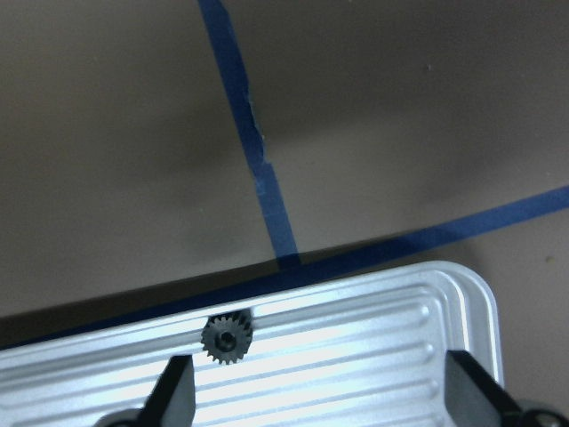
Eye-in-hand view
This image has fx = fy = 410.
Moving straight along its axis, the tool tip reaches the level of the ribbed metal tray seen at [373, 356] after 0.034 m.
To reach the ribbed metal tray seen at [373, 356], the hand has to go right.
